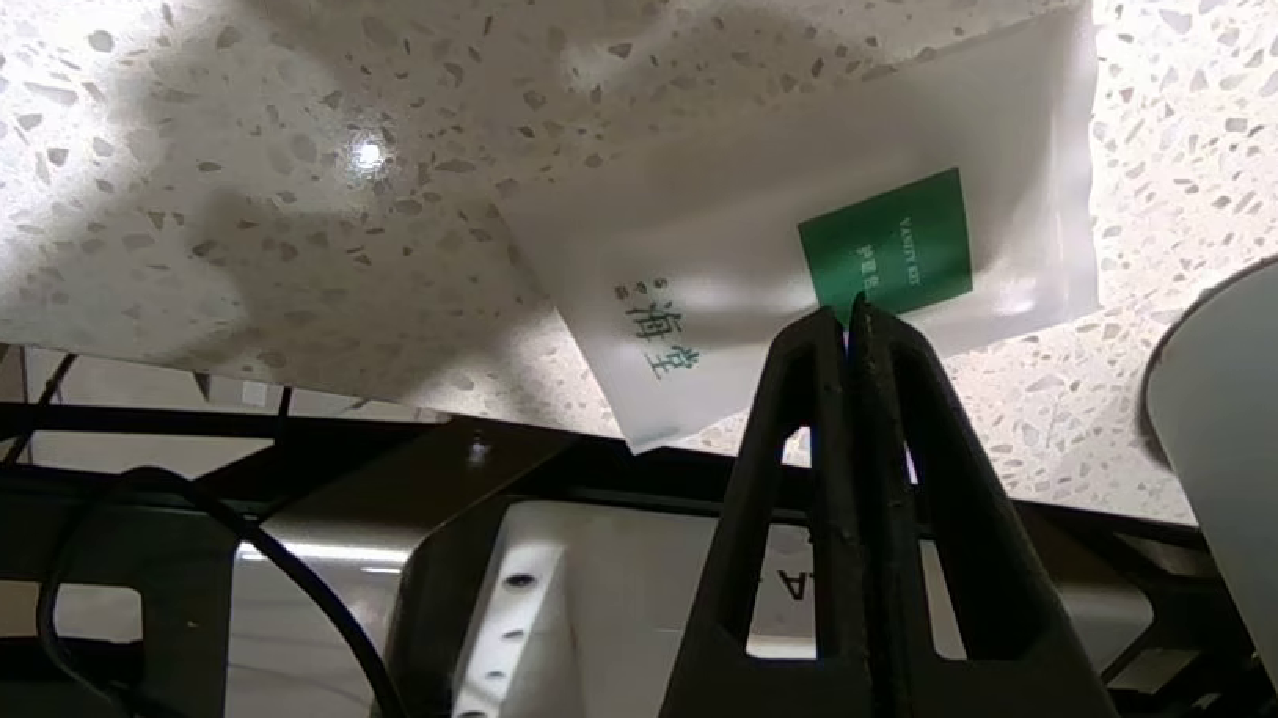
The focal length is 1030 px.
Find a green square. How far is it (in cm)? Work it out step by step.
Location: (890, 242)
Edges: (812, 279), (965, 228)
Size in the image = sqrt((965 - 812)**2 + (279 - 228)**2) = 161 px
Physical size ~ 2.8 cm
Depth = focal length * physical size / size in the image = 1030 * 2.8 / 161 = 17.9 cm
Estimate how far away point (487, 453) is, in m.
0.362
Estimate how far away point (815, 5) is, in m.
0.152
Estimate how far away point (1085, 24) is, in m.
0.159
